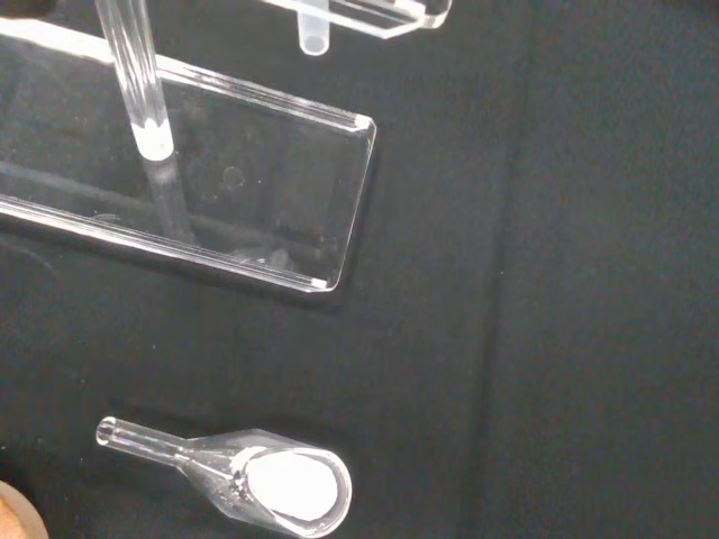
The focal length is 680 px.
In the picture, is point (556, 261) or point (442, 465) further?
point (556, 261)

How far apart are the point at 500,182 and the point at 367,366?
12.3 cm

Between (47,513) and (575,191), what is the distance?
0.955 feet

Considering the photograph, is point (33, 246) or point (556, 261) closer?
point (33, 246)

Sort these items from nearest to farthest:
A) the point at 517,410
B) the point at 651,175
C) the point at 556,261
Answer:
the point at 517,410
the point at 556,261
the point at 651,175

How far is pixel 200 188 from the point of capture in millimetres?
330

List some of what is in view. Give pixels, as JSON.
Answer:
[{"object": "glass scoop", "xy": [261, 486]}]

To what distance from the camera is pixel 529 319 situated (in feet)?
1.112

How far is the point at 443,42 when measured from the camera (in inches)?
15.06

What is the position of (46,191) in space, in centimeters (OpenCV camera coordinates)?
(-14.4, -3.6, 31.6)

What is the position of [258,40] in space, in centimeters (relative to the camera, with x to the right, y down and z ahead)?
(-5.4, -12.1, 36.2)

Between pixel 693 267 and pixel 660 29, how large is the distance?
151 mm

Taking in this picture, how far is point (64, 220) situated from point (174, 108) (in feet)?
0.250

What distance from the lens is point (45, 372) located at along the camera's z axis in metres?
0.292

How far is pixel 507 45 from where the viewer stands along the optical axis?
390 mm

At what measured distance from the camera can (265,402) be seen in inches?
11.96

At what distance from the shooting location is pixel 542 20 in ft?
1.311

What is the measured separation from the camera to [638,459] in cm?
32.6
